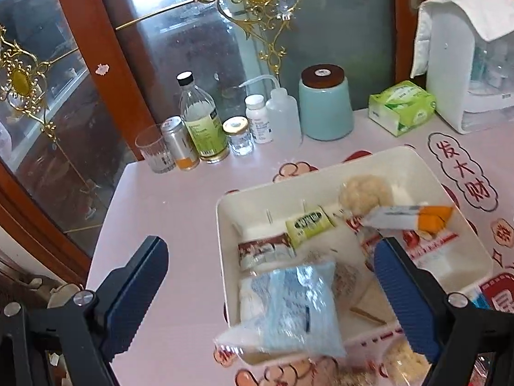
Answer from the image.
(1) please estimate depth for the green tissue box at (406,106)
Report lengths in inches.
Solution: 20.8 in
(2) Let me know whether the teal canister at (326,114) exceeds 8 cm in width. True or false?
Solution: True
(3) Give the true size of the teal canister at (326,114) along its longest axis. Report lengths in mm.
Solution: 157 mm
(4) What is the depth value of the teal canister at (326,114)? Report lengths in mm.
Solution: 544 mm
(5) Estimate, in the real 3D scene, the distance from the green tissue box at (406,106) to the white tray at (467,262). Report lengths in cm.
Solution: 34.6 cm
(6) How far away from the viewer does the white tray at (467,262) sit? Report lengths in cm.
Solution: 28.9 cm
